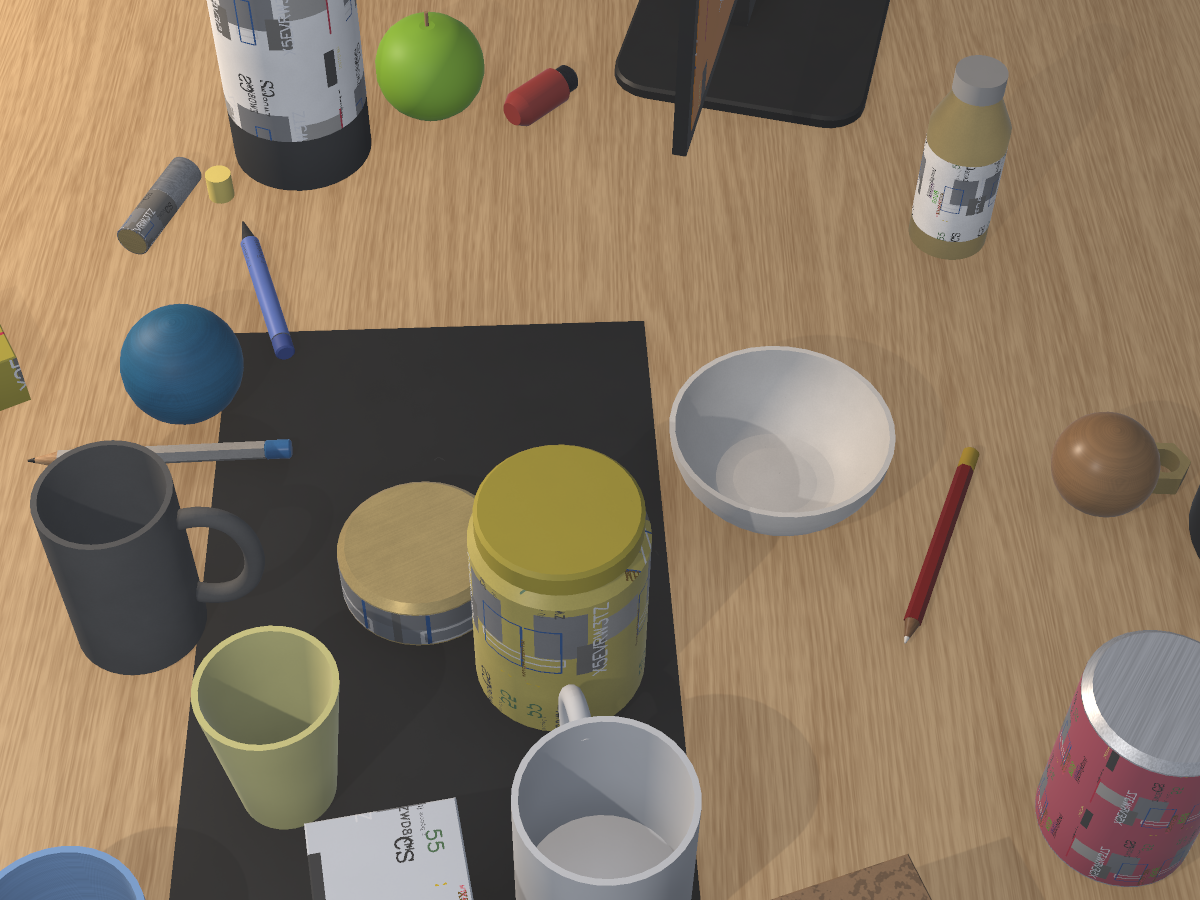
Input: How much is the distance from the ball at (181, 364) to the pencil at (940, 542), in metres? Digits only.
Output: 0.415
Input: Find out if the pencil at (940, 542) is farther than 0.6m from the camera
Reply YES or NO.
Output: YES
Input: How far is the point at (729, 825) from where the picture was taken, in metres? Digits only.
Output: 0.857
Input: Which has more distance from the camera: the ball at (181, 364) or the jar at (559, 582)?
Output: ball
